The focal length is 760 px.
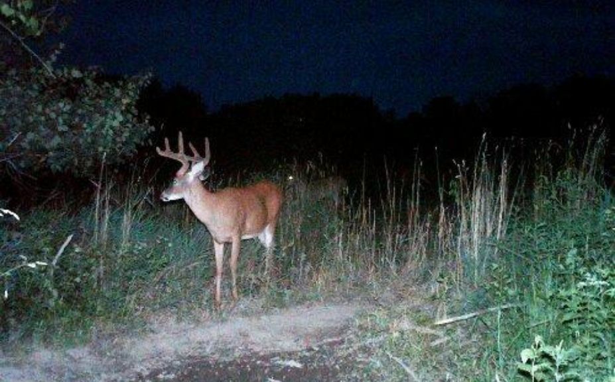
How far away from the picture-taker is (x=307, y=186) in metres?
13.0

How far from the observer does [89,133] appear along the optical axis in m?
7.03

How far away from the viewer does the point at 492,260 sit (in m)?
7.32

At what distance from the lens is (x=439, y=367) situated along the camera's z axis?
5.67m

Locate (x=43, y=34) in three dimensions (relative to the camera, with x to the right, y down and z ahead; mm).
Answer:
(-2247, -1335, 6496)

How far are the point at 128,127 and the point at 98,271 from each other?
151cm

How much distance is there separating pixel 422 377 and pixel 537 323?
37.1 inches

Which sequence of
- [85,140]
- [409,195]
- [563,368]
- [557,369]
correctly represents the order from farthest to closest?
[409,195]
[85,140]
[563,368]
[557,369]

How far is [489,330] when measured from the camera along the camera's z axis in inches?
229

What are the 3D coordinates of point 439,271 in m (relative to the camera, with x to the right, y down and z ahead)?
(1.30, 0.80, 7.54)

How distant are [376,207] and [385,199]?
1.78m

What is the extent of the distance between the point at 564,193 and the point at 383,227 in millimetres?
4940

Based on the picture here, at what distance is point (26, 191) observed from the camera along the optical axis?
978 cm

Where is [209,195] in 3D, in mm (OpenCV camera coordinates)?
(-1214, 53, 9438)

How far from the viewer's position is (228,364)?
6516 mm

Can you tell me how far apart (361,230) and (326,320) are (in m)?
2.13

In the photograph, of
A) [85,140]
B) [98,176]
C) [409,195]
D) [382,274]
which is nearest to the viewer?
[85,140]

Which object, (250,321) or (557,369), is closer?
(557,369)

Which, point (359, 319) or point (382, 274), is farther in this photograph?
point (382, 274)

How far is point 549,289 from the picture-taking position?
18.6 feet

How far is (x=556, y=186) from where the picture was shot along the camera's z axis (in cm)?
775

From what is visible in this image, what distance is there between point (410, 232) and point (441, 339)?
11.3ft

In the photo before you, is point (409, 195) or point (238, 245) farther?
point (409, 195)
